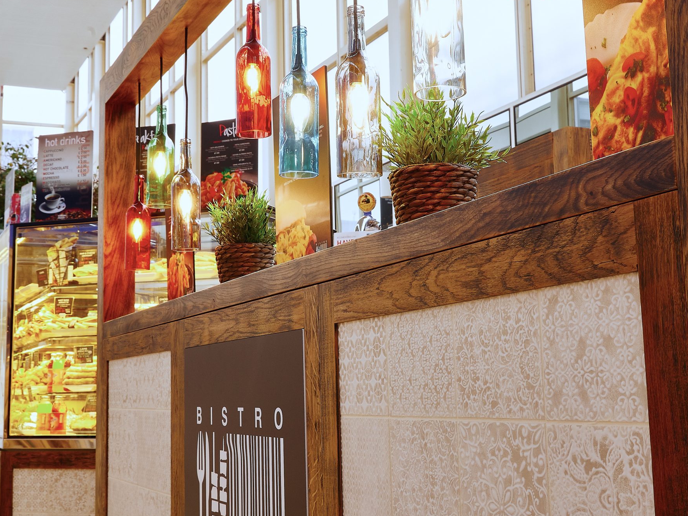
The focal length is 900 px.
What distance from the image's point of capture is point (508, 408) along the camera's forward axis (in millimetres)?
1180

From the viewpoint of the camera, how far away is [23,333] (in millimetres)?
5127

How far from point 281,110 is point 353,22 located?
306 millimetres

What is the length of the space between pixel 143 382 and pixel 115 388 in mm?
343

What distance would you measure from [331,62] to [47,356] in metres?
3.47

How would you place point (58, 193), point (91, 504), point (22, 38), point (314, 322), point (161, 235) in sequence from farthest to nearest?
point (22, 38), point (58, 193), point (91, 504), point (161, 235), point (314, 322)

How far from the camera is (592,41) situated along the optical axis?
5.10 ft

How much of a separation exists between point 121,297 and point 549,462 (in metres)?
2.45

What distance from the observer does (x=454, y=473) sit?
1.30m

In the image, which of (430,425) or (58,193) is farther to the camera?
(58,193)

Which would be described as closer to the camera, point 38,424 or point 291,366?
point 291,366

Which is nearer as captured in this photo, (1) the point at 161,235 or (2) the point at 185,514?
(2) the point at 185,514

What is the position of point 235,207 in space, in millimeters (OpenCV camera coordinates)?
(-306, -142, 2567)

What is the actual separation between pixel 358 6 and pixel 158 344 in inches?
46.4

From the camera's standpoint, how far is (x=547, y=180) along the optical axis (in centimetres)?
110

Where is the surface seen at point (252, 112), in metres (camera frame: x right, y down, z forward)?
(-0.25, -0.39, 2.42)

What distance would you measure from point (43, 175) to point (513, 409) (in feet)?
17.1

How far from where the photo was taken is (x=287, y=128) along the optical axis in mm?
2140

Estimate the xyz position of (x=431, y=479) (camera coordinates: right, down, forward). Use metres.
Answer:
(0.13, 0.33, 1.35)

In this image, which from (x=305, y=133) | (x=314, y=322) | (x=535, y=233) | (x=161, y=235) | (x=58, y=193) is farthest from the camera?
(x=58, y=193)

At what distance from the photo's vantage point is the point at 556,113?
203 inches

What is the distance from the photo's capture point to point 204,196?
3.81m

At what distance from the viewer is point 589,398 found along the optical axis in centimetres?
104
